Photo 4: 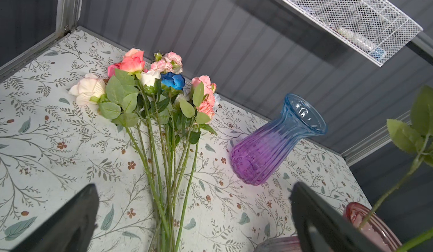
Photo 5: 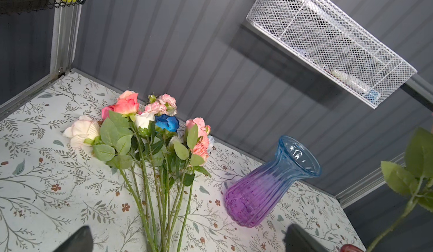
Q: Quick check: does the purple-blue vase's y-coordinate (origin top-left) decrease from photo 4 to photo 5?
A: no
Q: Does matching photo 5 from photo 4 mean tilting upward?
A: yes
